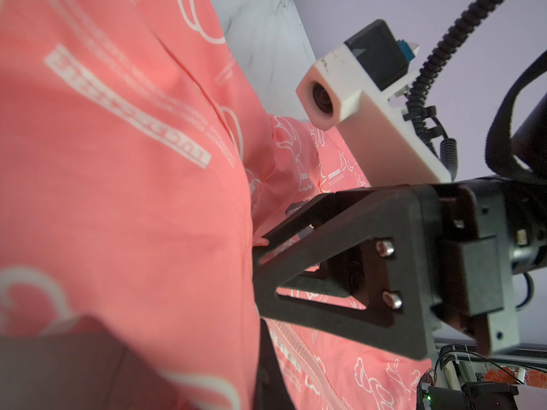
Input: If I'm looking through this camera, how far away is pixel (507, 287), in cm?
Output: 11.0
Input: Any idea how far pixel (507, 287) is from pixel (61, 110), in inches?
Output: 6.6
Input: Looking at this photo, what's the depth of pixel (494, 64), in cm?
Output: 45.7
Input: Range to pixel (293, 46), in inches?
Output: 14.6
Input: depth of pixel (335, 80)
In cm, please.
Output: 13.1
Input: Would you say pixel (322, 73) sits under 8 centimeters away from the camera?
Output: no
